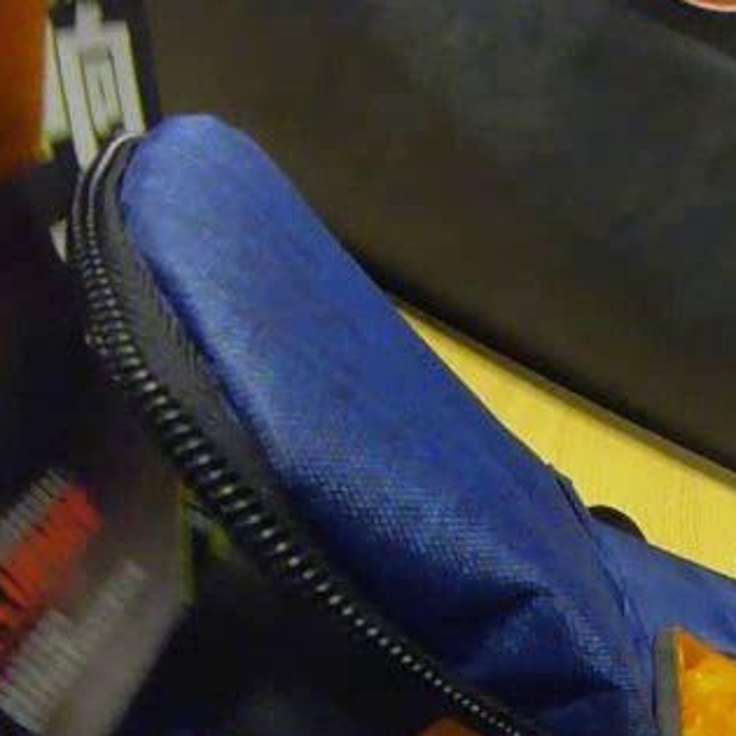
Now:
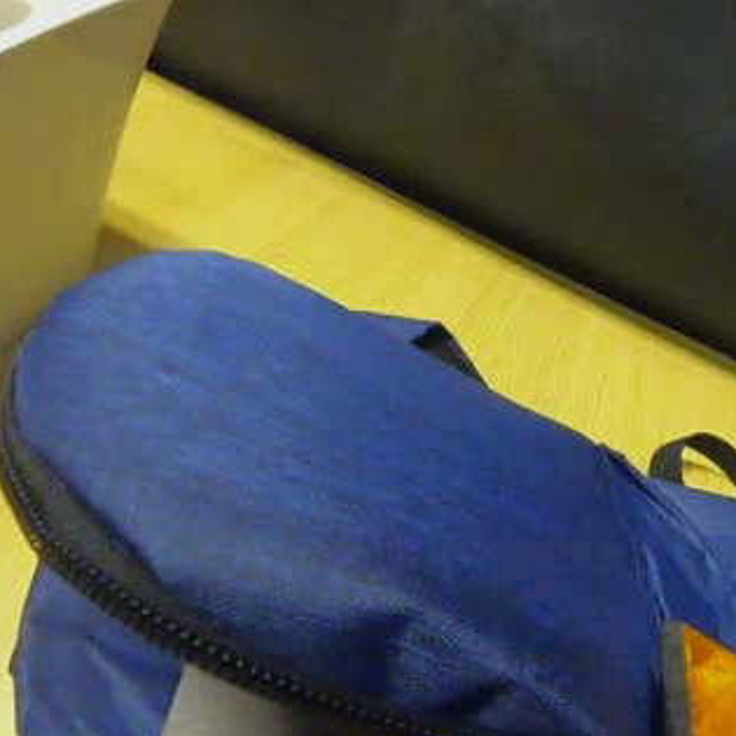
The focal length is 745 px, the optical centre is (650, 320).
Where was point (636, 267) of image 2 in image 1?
[564, 346]
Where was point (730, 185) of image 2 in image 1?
[657, 269]
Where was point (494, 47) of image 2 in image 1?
[427, 124]
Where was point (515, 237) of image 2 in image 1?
[445, 312]
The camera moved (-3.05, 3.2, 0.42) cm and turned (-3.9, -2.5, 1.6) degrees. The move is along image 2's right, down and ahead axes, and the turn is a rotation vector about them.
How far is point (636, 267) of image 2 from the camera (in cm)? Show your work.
Same point in image 1: (564, 346)
Lens distortion: small
Corrected for the turn = (564, 346) rotated by (3.9, 2.5, -1.6) degrees = (597, 297)
Parallax in x = 597 − 636 = -39 px
Pixels from centre = 597 − 650 = -53 px
Depth = (focal length × move right − pixels from centre × move ahead) / parallax = (745 × (-3.05) − (-53) × 0.42) / (-39) = (-2272.25 − (-22.26)) / (-39) = -2249.99 / (-39) = 57.7 cm
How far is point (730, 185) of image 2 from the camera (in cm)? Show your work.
Same point in image 1: (657, 269)
Lens distortion: too large to triangulate
Depth ≈ 53.4 cm
